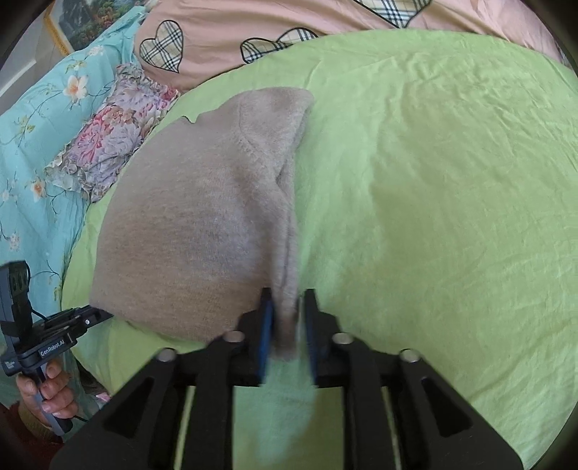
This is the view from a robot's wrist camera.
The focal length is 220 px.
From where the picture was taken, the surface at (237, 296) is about 4.9 in away.
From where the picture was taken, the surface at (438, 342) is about 3.1 in away.
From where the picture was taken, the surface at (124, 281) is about 5.8 in away.
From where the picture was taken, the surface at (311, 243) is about 6.0 in away.
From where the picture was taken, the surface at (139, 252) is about 5.9 in away.
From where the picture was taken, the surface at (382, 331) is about 4.0 in away.
